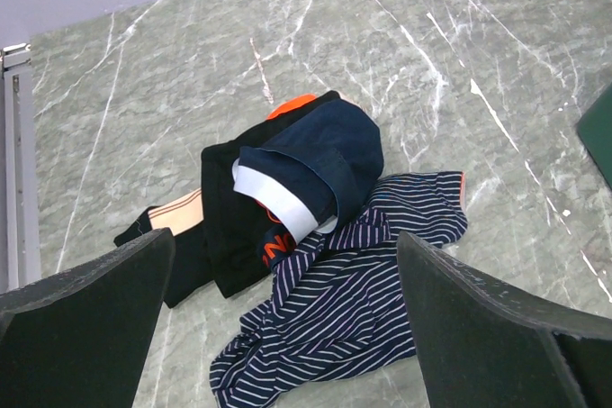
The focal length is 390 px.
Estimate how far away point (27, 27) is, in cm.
50.9
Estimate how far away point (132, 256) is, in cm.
11.4
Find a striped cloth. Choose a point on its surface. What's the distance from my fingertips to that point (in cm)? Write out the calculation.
Where the fingertips would meet: pixel (283, 240), depth ≈ 14.9 cm
Striped cloth: pixel (325, 331), depth ≈ 31.4 cm
Ahead = object depth - fingertip depth = 31.4 - 14.9 = 16.5 cm
Right of the fingertips ≈ 2.7 cm
Down from the fingertips ≈ 9.4 cm
Total distance = √(ahead² + right² + down²) = √(16.5² + 2.7² + 9.4²) = 19.2 cm
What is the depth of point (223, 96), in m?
0.457
